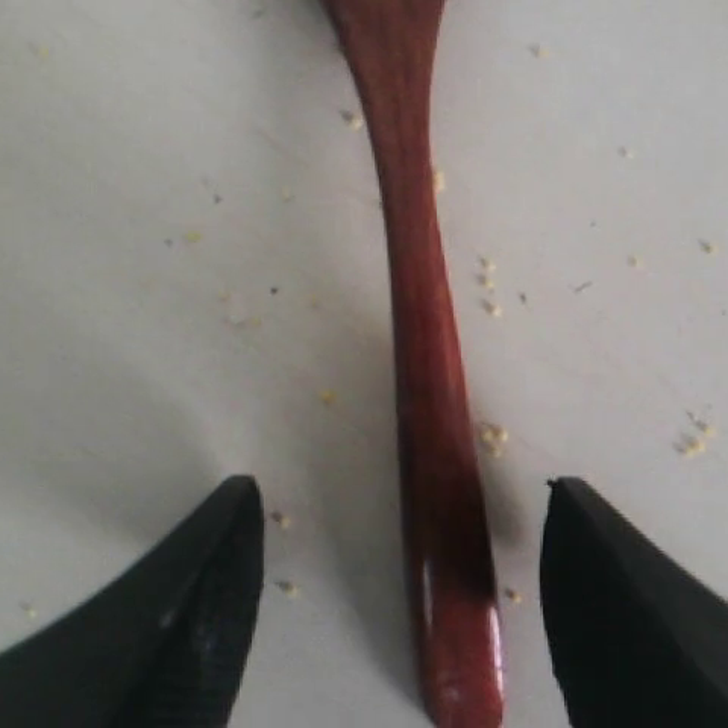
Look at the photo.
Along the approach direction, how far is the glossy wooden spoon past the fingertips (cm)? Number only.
2.8
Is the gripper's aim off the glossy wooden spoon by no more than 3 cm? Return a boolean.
False
